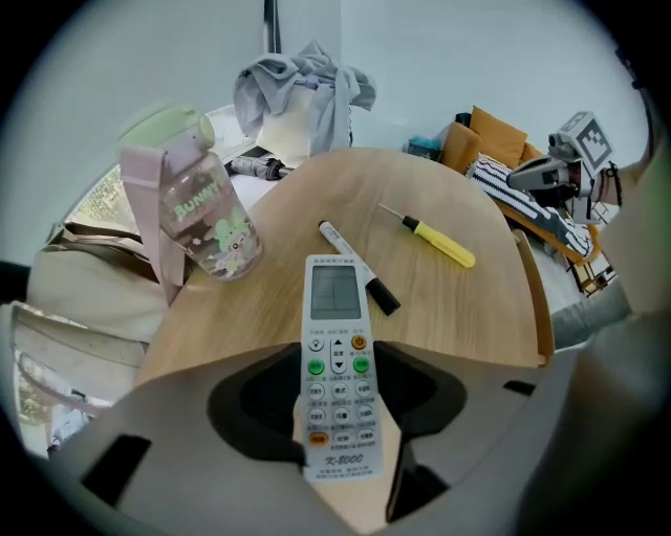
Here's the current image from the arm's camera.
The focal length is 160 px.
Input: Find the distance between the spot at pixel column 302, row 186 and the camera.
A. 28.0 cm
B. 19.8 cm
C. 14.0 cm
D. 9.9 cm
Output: A. 28.0 cm
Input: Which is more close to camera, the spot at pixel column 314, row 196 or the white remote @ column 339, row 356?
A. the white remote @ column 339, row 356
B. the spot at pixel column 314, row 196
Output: A. the white remote @ column 339, row 356
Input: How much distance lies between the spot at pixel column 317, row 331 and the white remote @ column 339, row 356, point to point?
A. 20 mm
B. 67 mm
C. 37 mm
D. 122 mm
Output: A. 20 mm
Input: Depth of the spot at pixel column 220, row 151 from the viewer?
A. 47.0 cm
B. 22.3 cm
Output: A. 47.0 cm
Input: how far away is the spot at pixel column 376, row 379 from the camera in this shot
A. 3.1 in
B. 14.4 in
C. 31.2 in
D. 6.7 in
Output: A. 3.1 in
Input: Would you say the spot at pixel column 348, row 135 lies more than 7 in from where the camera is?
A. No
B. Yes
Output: B. Yes
